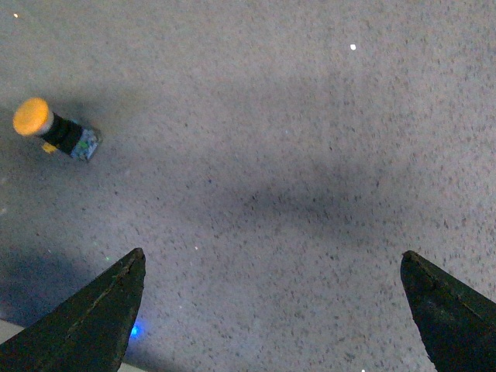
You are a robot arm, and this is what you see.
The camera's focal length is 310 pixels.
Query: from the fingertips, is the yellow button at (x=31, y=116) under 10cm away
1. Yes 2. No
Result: 2. No
